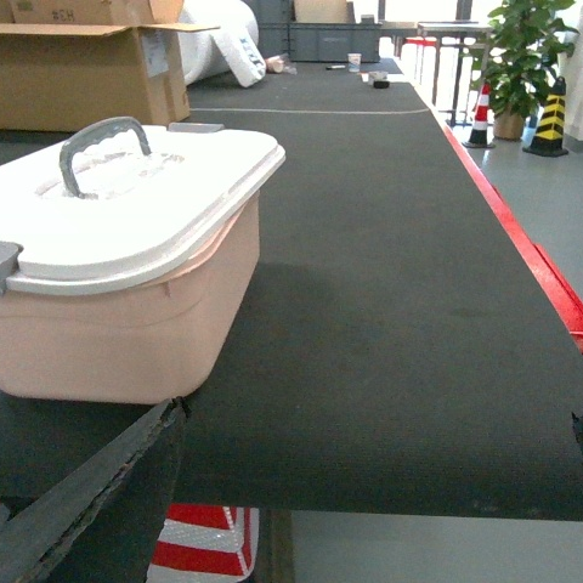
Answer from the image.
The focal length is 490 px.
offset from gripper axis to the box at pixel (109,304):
Left 16.5cm, down 9.7cm.
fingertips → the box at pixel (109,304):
28.2cm.
